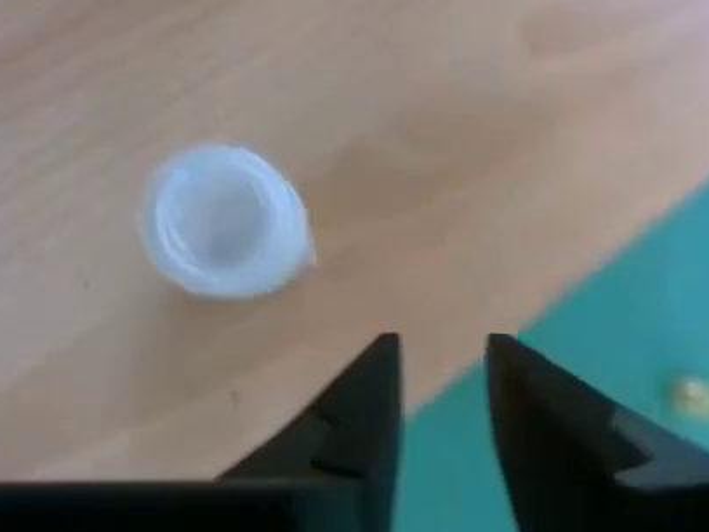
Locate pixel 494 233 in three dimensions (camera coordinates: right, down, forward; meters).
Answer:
(0.045, -0.010, 0.180)

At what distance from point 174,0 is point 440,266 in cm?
11.8

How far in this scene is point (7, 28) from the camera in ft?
0.595

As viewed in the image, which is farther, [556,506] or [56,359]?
[56,359]

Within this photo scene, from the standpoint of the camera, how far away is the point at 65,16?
0.597 feet

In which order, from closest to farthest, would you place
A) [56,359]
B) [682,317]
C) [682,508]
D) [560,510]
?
[682,508] < [560,510] < [56,359] < [682,317]

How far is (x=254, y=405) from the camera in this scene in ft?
0.579

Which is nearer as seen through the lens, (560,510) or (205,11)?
(560,510)

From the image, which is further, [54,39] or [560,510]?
[54,39]

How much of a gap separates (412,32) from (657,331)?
241 mm

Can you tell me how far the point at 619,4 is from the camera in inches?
7.26

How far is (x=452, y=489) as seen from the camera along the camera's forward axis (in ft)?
1.029

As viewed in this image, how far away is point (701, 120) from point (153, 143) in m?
0.179

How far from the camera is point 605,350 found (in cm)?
32.1

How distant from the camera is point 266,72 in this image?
18.2cm

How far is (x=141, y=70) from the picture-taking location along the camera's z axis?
0.182 metres

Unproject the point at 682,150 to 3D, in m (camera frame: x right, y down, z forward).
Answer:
(0.110, -0.039, 0.181)

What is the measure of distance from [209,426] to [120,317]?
0.043 meters

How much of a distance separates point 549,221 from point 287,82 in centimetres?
9.5

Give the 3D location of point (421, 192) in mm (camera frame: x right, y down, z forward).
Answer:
(22, -24, 180)

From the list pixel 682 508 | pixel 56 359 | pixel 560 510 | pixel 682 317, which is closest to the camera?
pixel 682 508

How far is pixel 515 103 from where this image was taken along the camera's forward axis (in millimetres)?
182

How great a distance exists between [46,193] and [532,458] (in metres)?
0.162
